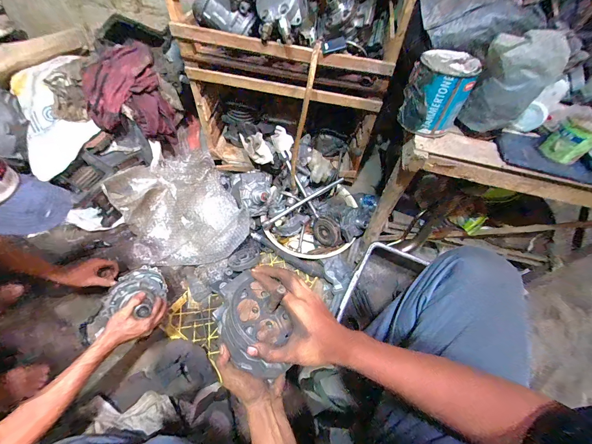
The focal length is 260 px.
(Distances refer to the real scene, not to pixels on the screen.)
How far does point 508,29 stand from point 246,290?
683 millimetres

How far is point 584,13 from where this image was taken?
0.527 metres

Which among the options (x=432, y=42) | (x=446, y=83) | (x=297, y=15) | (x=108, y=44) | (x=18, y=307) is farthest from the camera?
(x=108, y=44)

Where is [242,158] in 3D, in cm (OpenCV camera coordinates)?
(-21.8, -26.2, 107.1)

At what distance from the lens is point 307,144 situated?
1.047 m

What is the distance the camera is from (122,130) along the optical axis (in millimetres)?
845

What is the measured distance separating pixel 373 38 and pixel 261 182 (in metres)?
0.529

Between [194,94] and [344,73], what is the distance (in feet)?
1.598

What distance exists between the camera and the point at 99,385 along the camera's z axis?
26.60 inches

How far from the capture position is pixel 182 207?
85.2 centimetres

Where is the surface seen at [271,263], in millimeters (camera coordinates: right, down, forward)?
(-86, 146, 922)

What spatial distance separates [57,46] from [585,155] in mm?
1631

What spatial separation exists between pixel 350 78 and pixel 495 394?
729mm

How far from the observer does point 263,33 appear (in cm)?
64.9

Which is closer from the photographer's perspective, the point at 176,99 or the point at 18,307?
the point at 18,307

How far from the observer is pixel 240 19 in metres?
0.676

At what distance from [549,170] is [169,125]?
1.044 metres

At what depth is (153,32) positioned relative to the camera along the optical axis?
0.891 m

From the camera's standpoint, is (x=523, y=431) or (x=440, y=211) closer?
(x=523, y=431)

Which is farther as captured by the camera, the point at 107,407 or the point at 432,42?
the point at 107,407

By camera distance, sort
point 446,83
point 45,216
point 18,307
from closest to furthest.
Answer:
point 45,216
point 446,83
point 18,307

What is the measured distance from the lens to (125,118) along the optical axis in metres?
0.833

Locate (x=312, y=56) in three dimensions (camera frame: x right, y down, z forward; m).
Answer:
(0.040, -0.412, 0.648)
